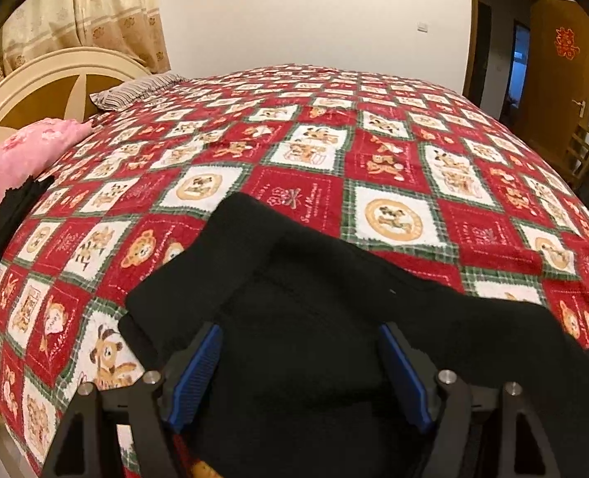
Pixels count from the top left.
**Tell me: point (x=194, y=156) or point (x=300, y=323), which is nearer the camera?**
point (x=300, y=323)

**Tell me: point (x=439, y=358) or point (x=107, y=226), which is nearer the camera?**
point (x=439, y=358)

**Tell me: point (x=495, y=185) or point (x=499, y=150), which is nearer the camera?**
point (x=495, y=185)

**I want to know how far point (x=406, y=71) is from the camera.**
164.2 cm

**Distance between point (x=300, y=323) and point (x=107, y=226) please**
24.2 cm

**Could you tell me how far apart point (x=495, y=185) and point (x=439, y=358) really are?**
28.3 cm

